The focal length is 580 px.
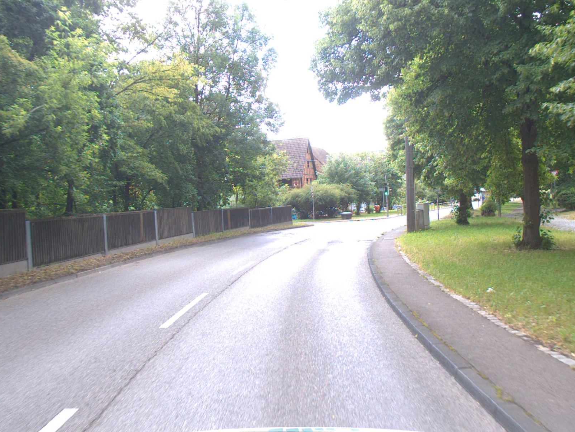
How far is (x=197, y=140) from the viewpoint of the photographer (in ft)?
78.4

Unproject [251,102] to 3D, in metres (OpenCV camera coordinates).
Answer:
(-1.94, -5.70, 30.64)

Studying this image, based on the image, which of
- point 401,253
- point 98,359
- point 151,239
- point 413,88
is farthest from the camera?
point 151,239

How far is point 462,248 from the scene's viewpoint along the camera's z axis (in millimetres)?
16440

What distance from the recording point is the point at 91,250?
576 inches

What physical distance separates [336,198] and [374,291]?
50827 millimetres

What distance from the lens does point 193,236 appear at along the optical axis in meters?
23.4

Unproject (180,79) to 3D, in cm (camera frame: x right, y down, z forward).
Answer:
(-346, -418, 1868)

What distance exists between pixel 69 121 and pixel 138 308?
4532 millimetres

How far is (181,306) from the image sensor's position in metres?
9.07

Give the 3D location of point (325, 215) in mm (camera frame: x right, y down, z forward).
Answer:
(4273, -97, 64945)

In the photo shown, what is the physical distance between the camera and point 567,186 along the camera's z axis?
39.2ft

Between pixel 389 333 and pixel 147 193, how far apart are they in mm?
18053

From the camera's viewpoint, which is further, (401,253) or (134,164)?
(134,164)

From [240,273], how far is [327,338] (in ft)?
22.7

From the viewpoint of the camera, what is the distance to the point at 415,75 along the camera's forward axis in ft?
55.4

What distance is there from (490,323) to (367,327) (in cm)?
154

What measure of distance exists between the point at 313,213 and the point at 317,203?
2.35m

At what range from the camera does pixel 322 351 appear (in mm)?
6349

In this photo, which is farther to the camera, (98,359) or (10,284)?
(10,284)

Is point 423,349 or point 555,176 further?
point 555,176

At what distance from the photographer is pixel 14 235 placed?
1108 centimetres

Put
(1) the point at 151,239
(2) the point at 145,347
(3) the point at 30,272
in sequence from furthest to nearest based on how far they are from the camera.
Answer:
(1) the point at 151,239 → (3) the point at 30,272 → (2) the point at 145,347
